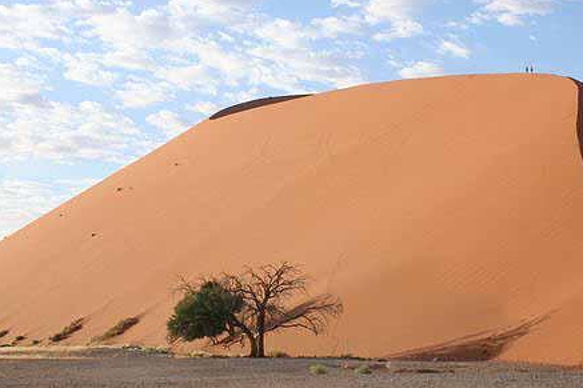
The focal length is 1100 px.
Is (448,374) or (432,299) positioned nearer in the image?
(448,374)

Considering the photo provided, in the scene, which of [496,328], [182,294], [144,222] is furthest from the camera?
[144,222]

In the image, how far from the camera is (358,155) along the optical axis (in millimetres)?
45692

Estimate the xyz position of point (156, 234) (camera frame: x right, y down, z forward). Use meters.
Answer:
(-5.86, 1.74, 47.86)

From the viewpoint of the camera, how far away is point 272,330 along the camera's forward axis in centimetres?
3439

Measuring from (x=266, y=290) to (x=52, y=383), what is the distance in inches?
438

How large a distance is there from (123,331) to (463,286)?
1343cm

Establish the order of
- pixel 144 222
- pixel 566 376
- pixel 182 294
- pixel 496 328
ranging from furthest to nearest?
pixel 144 222 → pixel 182 294 → pixel 496 328 → pixel 566 376

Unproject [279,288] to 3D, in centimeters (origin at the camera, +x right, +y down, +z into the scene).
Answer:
(-38, 296, 3465)

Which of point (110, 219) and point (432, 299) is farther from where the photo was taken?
point (110, 219)

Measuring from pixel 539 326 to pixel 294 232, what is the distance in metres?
13.8

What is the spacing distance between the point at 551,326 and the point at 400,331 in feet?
14.9

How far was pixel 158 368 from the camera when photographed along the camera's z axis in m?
26.4

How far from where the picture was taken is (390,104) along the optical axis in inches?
1978

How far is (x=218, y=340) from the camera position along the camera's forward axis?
115 feet

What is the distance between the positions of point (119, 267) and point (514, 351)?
2193 centimetres

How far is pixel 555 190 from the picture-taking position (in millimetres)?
35275

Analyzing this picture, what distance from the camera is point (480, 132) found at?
42.5 meters

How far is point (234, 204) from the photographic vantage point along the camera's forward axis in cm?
4701

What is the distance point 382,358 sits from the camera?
3020cm

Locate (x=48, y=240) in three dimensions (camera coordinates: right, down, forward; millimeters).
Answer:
(-12121, 2341, 54646)

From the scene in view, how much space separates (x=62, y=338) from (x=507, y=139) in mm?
18159

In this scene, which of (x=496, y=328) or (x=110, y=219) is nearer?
(x=496, y=328)
